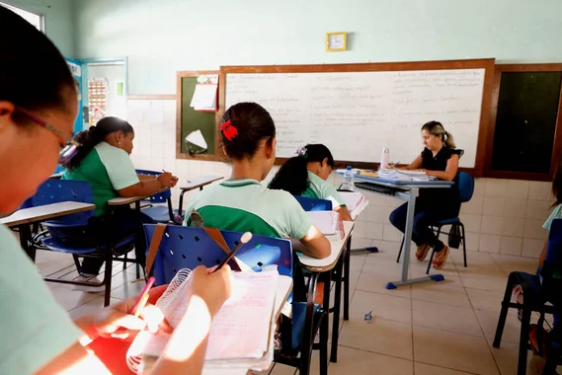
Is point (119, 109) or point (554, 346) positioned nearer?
point (554, 346)

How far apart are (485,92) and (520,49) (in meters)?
0.48

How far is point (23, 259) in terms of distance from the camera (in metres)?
0.40

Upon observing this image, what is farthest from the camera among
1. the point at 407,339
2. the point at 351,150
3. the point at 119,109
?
the point at 119,109

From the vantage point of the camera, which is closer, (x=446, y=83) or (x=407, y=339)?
(x=407, y=339)

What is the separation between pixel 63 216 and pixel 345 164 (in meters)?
2.72

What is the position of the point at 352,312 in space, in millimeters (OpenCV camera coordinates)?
(478, 838, 2395)

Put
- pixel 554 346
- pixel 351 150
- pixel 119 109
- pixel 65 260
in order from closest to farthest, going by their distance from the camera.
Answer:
pixel 554 346
pixel 65 260
pixel 351 150
pixel 119 109

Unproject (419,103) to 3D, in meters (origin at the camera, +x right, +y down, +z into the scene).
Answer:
(1.41, -0.86, 3.62)

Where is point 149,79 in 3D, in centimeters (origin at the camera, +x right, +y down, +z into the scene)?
(-170, -140, 464)

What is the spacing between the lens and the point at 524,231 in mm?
3498

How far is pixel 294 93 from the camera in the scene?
402 cm

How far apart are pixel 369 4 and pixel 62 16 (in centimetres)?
401

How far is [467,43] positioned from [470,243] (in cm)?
200

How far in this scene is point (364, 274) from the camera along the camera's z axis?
303 cm

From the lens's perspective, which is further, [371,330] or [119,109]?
[119,109]

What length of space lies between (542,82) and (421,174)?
5.06 ft

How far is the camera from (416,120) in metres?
3.66

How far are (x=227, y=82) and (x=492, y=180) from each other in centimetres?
308

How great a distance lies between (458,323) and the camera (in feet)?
7.49

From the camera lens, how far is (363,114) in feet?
12.5

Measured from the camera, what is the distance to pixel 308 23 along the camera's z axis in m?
3.92

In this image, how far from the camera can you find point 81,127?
16.6ft
